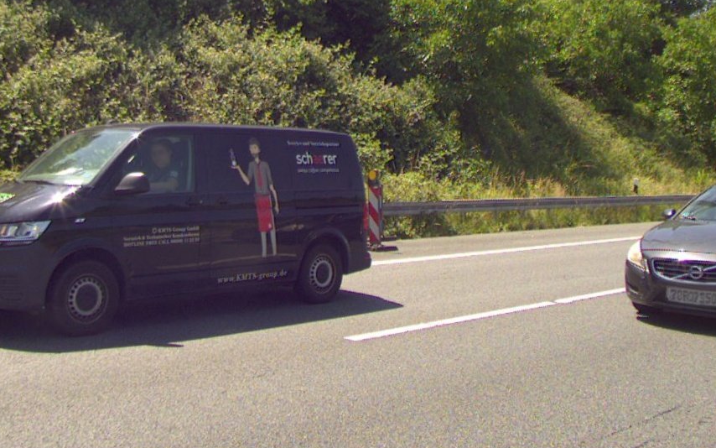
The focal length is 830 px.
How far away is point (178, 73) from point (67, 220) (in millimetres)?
14697

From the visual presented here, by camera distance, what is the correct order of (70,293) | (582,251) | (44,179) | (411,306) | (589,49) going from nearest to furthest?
(70,293)
(44,179)
(411,306)
(582,251)
(589,49)

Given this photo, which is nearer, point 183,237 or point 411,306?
point 183,237

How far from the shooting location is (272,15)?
2720cm

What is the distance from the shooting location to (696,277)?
838 cm

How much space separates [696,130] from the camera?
43178 millimetres

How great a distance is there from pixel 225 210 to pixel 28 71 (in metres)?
11.0

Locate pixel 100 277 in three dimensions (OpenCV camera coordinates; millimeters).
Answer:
(-2313, 465, 7265)

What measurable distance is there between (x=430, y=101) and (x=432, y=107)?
357 cm

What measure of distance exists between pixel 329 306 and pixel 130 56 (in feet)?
48.3

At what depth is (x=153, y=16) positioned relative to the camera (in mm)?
24018

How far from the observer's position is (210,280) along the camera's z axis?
818 cm

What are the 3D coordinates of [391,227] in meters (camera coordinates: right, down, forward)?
(0.70, 0.07, 18.55)

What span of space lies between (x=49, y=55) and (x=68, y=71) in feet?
5.98

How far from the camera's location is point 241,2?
87.2ft

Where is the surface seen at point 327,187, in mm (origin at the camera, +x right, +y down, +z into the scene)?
(-358, -398, 9376)

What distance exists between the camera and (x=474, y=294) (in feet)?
33.6

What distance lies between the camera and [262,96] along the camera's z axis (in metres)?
21.9

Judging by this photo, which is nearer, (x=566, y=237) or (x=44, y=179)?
(x=44, y=179)

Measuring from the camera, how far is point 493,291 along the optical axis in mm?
10648

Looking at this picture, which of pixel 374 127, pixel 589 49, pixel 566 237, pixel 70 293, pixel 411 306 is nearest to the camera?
pixel 70 293

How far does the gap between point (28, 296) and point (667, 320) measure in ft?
20.3

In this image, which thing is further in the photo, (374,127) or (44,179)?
(374,127)
